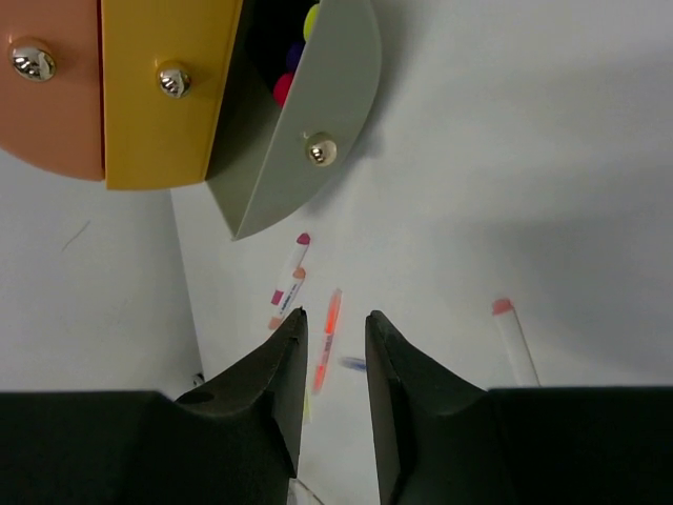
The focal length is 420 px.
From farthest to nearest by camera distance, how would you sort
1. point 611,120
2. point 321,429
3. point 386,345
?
point 321,429 → point 611,120 → point 386,345

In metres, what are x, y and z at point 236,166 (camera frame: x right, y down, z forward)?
(-0.098, -0.083, 0.376)

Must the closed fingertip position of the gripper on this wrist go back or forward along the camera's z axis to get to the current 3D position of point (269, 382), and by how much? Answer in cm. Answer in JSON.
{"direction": "back", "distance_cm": 6.6}

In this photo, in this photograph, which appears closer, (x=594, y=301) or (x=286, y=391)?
(x=286, y=391)

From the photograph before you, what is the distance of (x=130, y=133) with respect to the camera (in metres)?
0.292

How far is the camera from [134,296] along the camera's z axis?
84.9cm

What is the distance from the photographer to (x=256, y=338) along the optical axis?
60.1cm

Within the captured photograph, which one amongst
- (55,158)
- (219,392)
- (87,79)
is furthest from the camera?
(55,158)

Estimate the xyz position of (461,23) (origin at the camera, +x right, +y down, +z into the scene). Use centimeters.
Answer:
(7.1, -14.2, 24.9)

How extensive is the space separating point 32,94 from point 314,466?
0.491m

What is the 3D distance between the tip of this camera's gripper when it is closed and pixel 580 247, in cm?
15.2

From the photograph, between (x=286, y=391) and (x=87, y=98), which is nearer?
(x=286, y=391)

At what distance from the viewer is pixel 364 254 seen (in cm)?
36.6

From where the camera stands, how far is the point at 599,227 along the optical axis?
212 millimetres

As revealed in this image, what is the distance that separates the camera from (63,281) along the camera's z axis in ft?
2.528

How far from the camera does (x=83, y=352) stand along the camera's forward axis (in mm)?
807

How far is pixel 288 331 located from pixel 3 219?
821 mm

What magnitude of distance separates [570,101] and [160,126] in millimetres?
266

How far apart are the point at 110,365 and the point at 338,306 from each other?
66.0cm

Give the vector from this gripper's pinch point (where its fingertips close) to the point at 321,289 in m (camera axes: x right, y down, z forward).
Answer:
(-0.021, 0.012, 0.285)

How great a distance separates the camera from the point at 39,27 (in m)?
0.226

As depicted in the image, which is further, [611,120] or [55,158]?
[55,158]

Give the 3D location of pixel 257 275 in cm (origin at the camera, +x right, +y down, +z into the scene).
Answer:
(-11.5, 2.3, 54.8)

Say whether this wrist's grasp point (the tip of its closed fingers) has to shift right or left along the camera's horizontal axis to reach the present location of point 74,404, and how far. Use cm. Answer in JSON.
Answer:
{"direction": "left", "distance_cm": 2.0}

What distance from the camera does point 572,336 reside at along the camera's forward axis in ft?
0.770

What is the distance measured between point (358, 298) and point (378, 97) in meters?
0.176

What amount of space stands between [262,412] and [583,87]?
222mm
